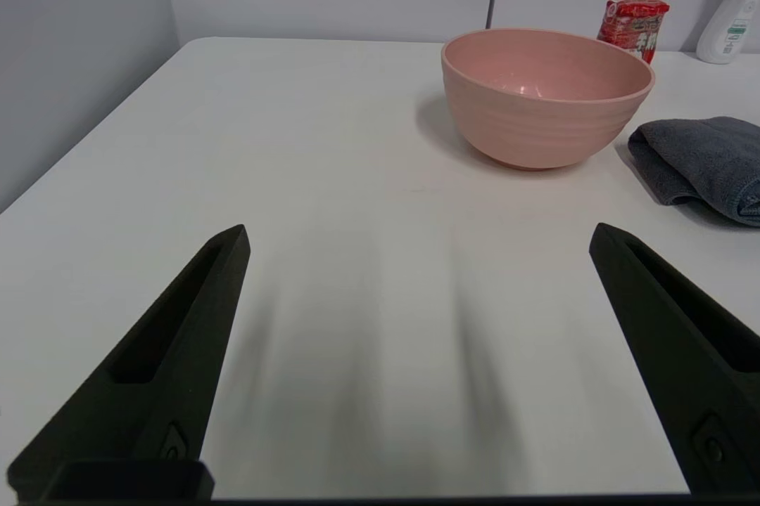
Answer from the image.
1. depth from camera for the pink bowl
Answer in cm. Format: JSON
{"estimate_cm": 28.0}
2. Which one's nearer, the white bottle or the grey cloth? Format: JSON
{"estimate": "grey cloth"}
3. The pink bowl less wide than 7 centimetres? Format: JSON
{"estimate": false}
